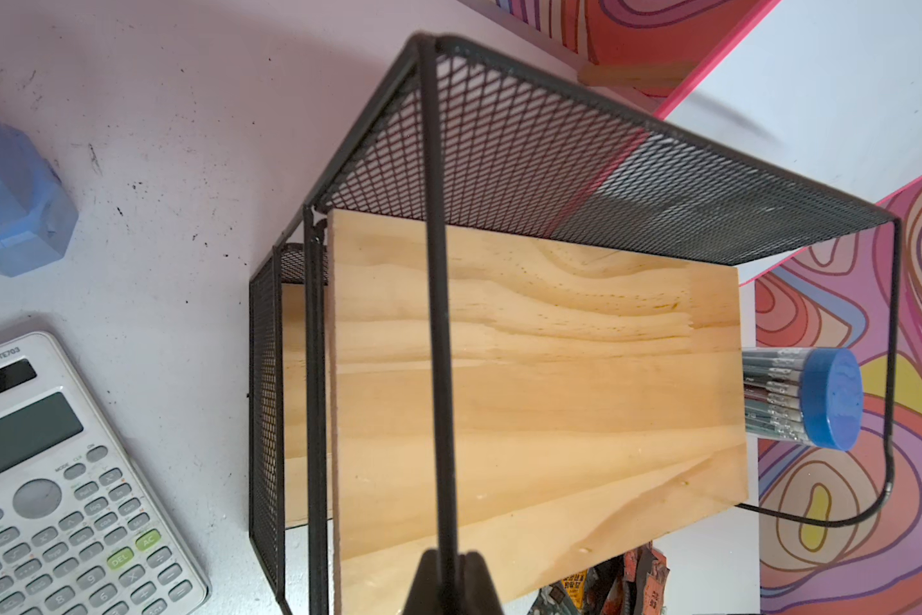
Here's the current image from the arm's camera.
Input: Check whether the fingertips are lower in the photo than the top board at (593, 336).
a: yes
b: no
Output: a
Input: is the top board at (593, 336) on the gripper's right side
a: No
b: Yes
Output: b
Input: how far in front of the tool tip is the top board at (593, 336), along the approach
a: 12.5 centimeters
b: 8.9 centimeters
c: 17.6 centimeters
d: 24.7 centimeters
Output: a
